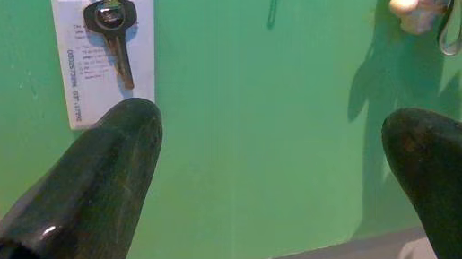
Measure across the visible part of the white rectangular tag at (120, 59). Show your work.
Actual size ≈ 5.1 cm
Opposite edges: (60, 61), (154, 58)
Apparent size = sqrt((154 - 60)^2 + (61 - 58)^2) = 94 px
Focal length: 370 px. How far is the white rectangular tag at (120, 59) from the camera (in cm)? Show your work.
Distance from the camera = focal length * actual size / apparent size = 370 * 5.1 / 94 = 20.1 cm
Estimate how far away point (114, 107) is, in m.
0.092
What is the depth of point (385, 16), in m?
0.252
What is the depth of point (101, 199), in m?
0.064
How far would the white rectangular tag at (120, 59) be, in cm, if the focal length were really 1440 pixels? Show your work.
Distance from the camera = focal length * actual size / apparent size = 1440 * 5.1 / 94 = 78.1 cm
